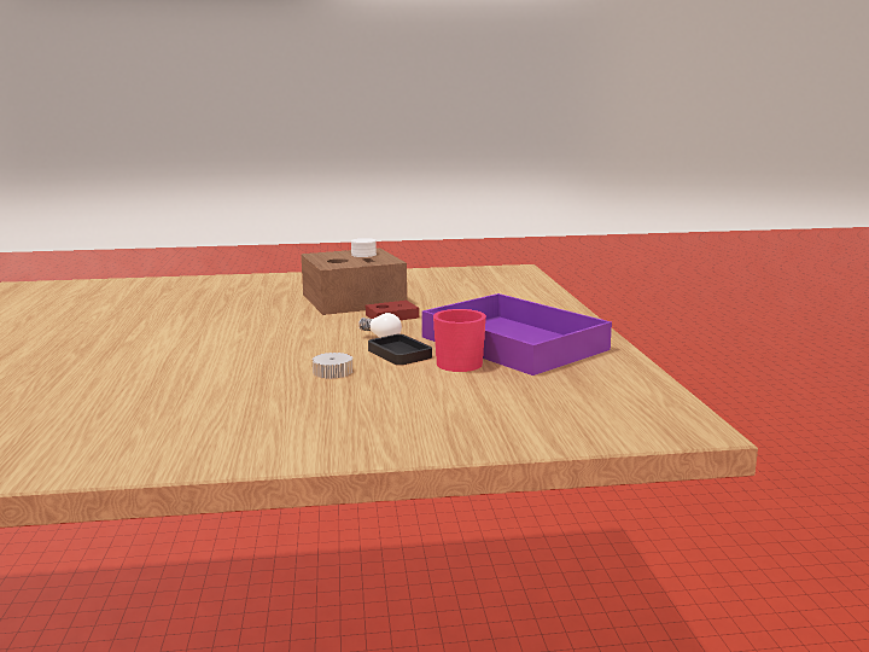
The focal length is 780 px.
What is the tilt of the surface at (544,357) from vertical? 0 deg
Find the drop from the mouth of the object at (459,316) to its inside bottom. 5 cm
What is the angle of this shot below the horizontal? 16 deg
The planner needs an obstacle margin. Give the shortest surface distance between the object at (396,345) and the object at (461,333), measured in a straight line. 1 cm
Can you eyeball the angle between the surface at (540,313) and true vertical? 0 deg
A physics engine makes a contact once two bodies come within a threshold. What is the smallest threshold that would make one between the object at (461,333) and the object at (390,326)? 8 cm
